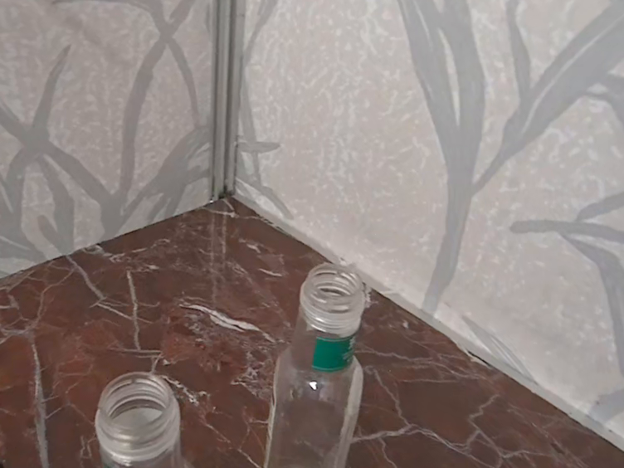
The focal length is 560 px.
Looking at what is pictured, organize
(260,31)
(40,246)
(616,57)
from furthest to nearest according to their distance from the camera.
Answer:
(260,31) → (40,246) → (616,57)

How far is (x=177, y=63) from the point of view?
78.8 cm

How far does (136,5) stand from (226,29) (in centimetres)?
13.7

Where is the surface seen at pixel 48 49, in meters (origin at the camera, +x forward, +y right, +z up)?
(0.652, -0.317, 0.204)

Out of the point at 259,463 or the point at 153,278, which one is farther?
the point at 153,278

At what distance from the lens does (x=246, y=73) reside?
83.5 centimetres

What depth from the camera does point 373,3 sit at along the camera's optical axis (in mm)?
667

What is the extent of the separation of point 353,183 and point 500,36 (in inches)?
9.48

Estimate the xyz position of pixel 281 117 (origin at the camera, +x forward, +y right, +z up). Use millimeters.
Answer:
(810, -49, 150)

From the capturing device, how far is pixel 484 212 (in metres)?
0.643

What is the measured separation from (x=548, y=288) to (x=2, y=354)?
568 millimetres

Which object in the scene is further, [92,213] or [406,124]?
[92,213]

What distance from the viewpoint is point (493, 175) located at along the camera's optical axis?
0.625 metres

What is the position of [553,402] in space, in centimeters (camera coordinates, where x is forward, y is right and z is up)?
(61.7, 24.9, -16.9)

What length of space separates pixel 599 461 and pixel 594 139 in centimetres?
27.3

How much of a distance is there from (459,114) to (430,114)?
0.034 meters

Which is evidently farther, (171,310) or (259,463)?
(171,310)

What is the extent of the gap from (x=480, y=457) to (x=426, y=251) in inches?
9.83

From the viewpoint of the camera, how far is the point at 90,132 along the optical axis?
2.389 feet

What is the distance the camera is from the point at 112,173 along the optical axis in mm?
775

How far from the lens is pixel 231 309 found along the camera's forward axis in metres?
0.643

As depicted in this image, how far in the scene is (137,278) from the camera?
671mm

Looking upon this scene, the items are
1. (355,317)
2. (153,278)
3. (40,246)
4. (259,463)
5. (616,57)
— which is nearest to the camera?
(355,317)
